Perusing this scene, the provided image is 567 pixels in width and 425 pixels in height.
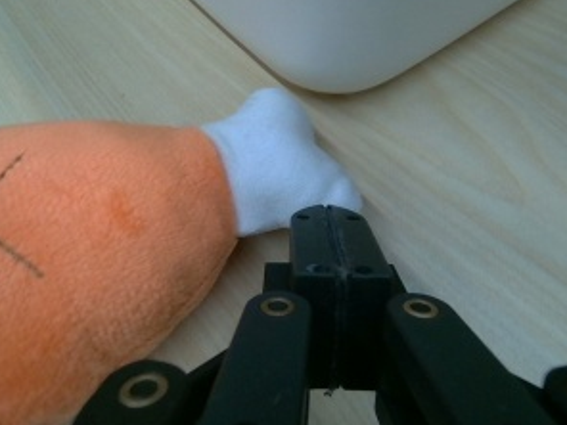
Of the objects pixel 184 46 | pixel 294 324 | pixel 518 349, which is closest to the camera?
pixel 294 324

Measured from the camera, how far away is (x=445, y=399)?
5.1 centimetres

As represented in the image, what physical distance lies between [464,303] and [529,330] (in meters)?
0.018

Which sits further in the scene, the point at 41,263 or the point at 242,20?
the point at 242,20

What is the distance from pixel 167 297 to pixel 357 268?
0.053 metres

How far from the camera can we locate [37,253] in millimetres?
93

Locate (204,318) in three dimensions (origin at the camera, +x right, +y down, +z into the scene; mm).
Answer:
(-23, 31, 123)

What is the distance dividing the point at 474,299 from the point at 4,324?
0.392 feet

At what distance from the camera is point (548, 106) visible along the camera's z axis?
0.150m

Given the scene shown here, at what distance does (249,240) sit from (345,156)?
0.045 metres

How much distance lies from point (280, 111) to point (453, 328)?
0.072 meters

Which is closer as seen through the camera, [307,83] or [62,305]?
[62,305]

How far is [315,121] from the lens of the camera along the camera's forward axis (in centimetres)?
15.3

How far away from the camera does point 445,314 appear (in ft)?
0.223

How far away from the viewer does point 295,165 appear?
104 mm

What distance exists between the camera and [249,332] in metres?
0.064

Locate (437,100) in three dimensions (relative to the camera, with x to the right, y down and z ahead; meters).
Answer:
(0.057, -0.042, 0.154)

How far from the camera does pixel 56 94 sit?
6.53 inches

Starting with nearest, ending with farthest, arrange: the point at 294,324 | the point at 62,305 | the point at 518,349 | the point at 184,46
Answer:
the point at 294,324, the point at 62,305, the point at 518,349, the point at 184,46

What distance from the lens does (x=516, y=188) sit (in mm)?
136

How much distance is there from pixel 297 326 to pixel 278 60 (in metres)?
0.106

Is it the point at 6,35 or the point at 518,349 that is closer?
the point at 518,349

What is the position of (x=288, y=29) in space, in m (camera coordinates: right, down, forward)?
(0.002, -0.057, 0.129)
